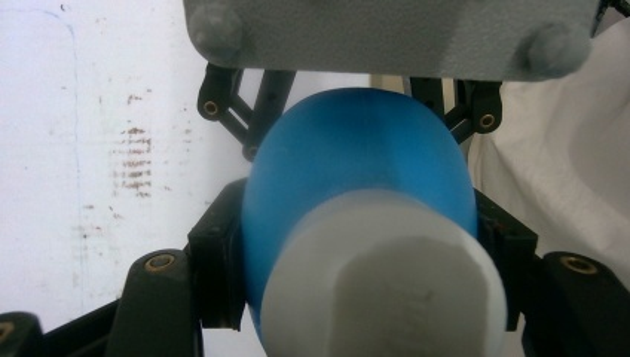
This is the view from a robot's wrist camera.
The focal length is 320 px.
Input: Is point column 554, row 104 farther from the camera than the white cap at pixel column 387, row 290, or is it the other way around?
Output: point column 554, row 104
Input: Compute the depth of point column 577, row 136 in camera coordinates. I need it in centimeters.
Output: 35.0
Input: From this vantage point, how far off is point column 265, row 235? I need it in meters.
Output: 0.075
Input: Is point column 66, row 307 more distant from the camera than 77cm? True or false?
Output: False
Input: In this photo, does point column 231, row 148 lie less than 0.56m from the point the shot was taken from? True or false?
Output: True
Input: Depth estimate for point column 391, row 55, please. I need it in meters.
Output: 0.077
